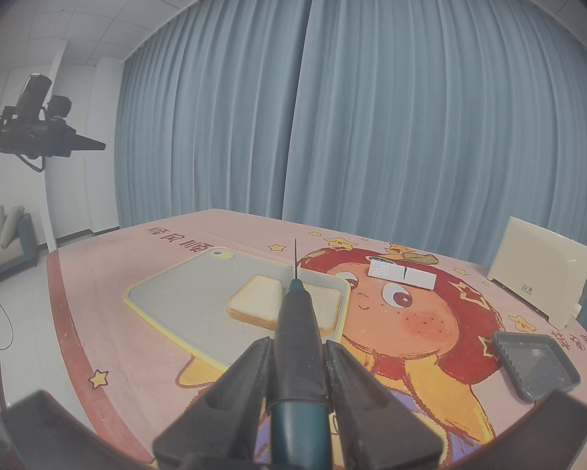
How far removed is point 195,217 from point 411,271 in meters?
0.612

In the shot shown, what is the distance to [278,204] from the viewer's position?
115.2 cm

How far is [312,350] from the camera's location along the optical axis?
0.240 feet

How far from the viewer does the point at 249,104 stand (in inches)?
42.21

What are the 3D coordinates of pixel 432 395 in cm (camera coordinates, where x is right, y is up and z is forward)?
(11.3, -13.0, 9.6)

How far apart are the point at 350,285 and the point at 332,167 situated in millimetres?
857

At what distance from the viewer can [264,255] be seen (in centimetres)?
33.9

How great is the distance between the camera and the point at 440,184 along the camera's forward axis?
0.758 m

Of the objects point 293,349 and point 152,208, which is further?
point 152,208

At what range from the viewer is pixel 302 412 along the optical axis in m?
0.048

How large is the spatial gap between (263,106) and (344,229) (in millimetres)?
907

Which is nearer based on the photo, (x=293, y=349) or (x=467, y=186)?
(x=293, y=349)

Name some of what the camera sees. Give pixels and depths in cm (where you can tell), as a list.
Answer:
- dark square plate (535, 362)
- grey cutting board (184, 297): 19.5 cm
- bread (264, 301): 19.2 cm
- knife (298, 329)

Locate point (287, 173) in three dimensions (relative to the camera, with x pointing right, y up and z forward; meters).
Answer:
(-0.035, 0.353, 1.044)

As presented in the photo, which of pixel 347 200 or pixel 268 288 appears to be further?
pixel 347 200

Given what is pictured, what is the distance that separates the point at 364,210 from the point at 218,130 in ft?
3.857

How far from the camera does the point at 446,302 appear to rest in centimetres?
22.3

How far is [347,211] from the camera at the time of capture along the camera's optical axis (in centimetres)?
101.1
